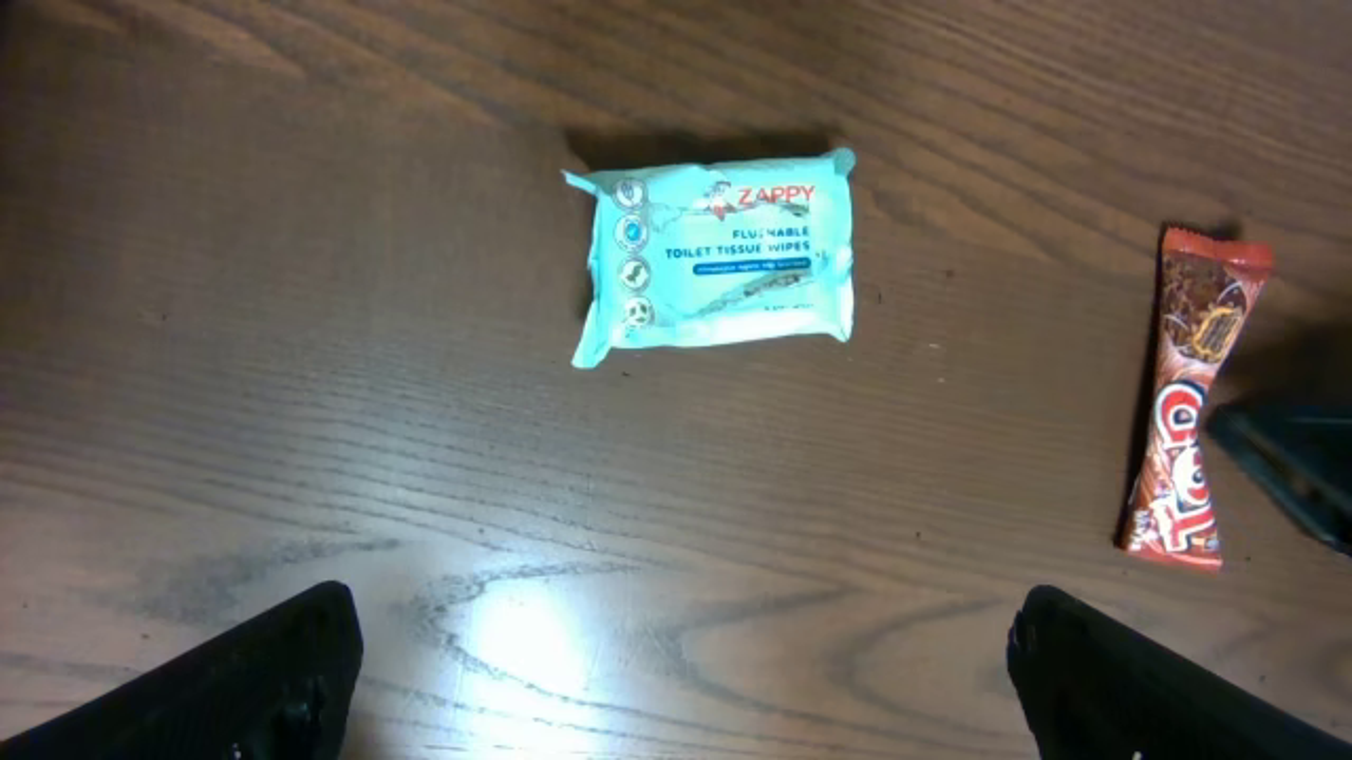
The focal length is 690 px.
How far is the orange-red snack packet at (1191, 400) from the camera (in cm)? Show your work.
True size ≈ 17.8 cm
Opposite edges: (1164, 559), (1219, 241)
Size in pixels = sqrt((1219 - 1164)^2 + (559 - 241)^2) = 323 px
Distance = focal length * true size / size in pixels = 690 * 17.8 / 323 = 38.0 cm
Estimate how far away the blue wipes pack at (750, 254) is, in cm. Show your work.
True size ≈ 10.9 cm
Opposite edges: (590, 269), (851, 246)
Size in pixels = sqrt((851 - 590)^2 + (269 - 246)^2) = 262 px
Distance = focal length * true size / size in pixels = 690 * 10.9 / 262 = 28.7 cm
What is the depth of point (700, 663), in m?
0.340
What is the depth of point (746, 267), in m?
0.277
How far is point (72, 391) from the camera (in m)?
0.262
